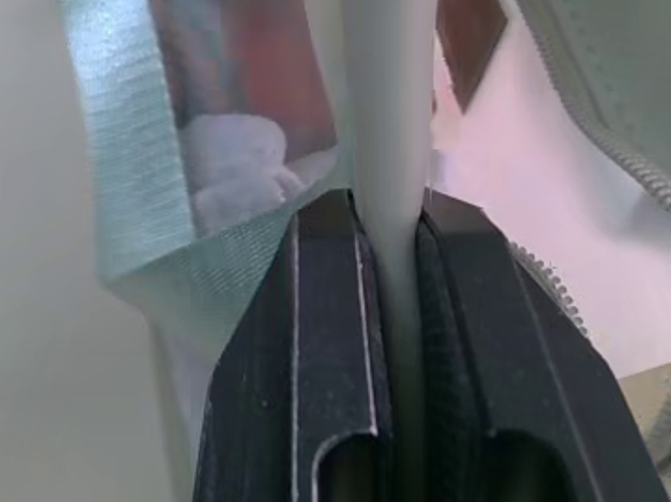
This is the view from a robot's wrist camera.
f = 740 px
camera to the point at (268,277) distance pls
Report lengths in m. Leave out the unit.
0.07
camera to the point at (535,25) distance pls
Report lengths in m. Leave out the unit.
0.12
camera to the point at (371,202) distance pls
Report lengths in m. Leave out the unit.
0.08
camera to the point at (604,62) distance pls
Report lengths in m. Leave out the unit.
0.11
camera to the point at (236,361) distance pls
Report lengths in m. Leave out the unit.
0.07
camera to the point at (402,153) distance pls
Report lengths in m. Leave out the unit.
0.08
